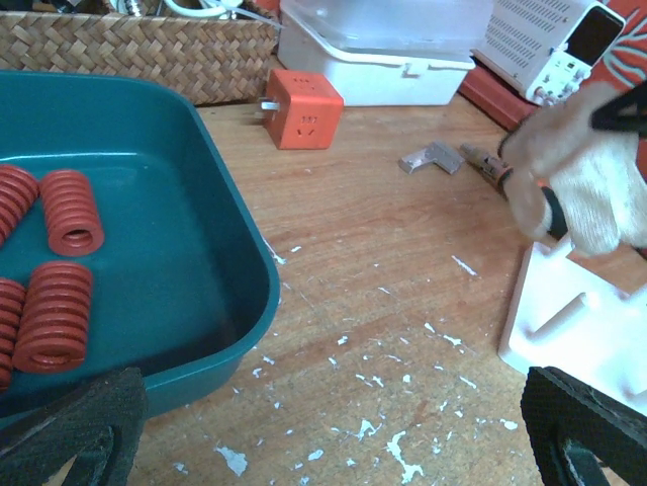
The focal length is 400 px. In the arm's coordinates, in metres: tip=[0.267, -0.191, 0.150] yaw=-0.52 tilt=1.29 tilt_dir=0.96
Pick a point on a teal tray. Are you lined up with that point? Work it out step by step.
Teal tray: at (248, 294)
Spot straight below the gripper: below the image
Gap right in the image ≈ -0.025 m
Gap up in the image ≈ 0.101 m
Image right, in the arm's axes = (cos(yaw), sin(yaw)) = (cos(-0.52), sin(-0.52)) = (0.868, -0.497)
Image up, in the arm's axes = (-sin(yaw), cos(yaw)) = (0.497, 0.868)
Move = gap right * image right + gap up * image up = -0.025 * (0.868, -0.497) + 0.101 * (0.497, 0.868) = (0.028, 0.100) m
New position = tip + move = (0.267, -0.191) + (0.028, 0.100) = (0.295, -0.091) m
Distance to move = sqrt(0.028^2 + 0.100^2) = 0.104 m
Lined up (within 0.02 m)? 0.104 >= 0.02, so no
